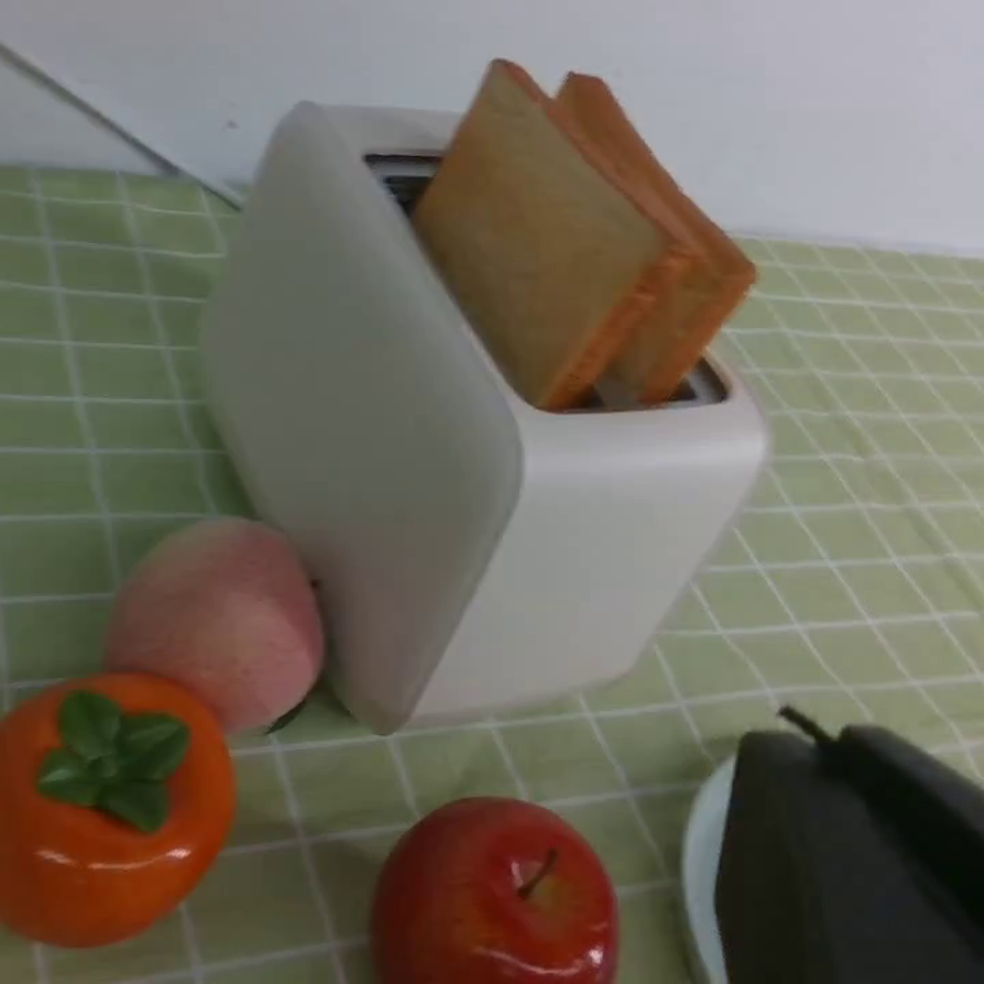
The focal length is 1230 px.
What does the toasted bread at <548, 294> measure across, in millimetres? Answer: ~69 millimetres
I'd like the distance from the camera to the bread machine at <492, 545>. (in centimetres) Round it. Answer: ~38 centimetres
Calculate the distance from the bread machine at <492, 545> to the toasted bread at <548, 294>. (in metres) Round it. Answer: ~0.09 metres
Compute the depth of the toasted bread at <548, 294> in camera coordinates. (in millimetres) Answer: ~402 millimetres
